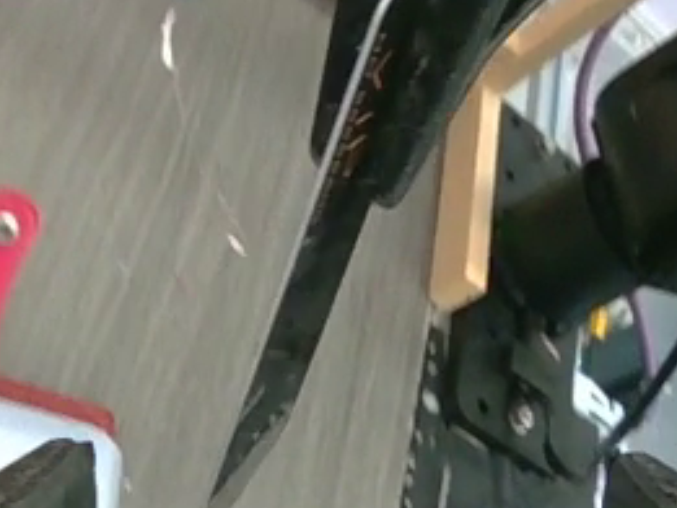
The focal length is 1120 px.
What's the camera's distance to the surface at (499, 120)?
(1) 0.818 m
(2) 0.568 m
2
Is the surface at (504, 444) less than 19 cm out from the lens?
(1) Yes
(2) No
2
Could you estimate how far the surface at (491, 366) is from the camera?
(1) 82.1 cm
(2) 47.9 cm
2
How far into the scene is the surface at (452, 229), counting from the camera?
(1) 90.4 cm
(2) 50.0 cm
2
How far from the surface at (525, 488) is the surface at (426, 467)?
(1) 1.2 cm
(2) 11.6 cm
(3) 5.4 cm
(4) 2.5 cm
3
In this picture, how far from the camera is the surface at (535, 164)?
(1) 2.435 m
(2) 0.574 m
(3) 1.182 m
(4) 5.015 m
2
